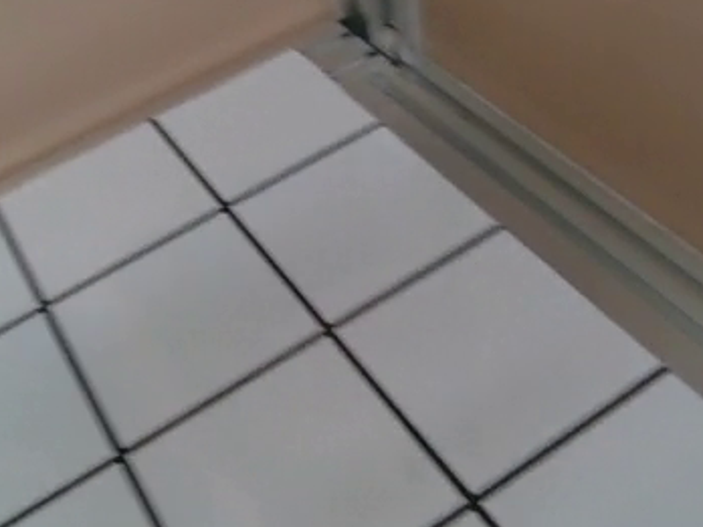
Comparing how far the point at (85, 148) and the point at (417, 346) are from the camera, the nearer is the point at (417, 346).
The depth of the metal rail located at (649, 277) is 34cm.
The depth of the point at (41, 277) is 39cm.
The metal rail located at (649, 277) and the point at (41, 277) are 28cm apart.
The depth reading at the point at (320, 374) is 33cm.
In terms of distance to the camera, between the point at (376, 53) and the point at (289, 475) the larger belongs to the point at (376, 53).
